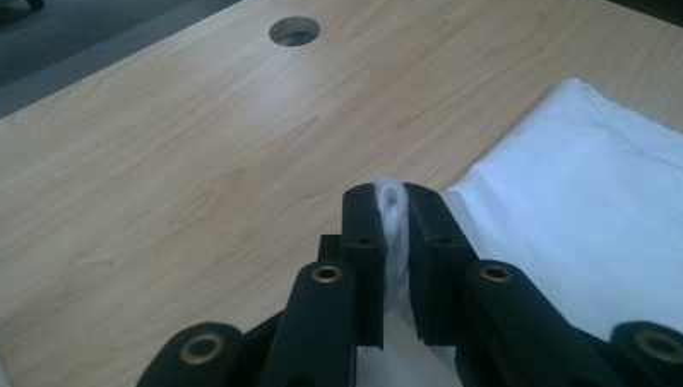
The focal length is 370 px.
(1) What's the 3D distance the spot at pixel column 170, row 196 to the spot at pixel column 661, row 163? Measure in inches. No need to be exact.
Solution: ~12 inches
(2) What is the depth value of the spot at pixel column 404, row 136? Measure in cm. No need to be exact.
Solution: ~28 centimetres
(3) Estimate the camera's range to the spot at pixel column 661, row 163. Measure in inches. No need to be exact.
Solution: ~9 inches
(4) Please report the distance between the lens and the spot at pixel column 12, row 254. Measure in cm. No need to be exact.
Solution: ~24 centimetres
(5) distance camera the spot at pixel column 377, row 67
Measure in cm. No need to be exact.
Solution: ~32 centimetres
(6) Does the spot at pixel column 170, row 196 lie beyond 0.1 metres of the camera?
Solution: yes
